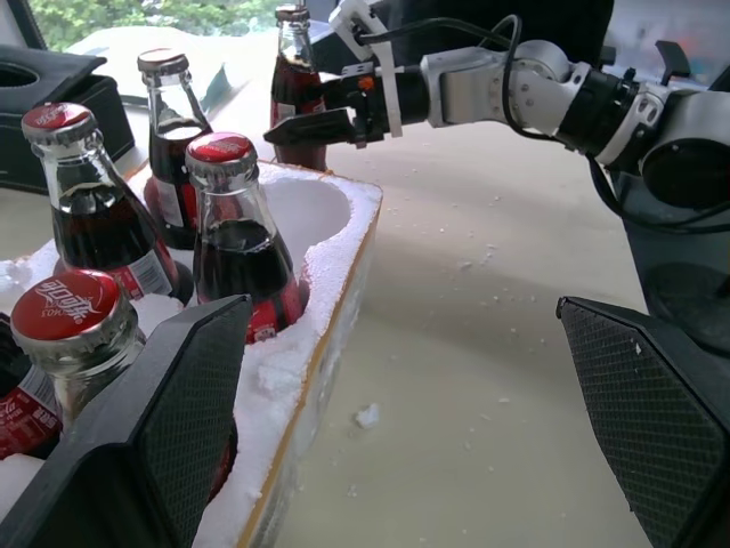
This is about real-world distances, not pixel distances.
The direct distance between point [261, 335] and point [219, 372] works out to 0.129 metres.
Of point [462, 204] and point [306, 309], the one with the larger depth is point [462, 204].
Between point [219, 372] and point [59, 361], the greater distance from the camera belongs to point [59, 361].
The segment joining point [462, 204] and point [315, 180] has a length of 0.201 metres.
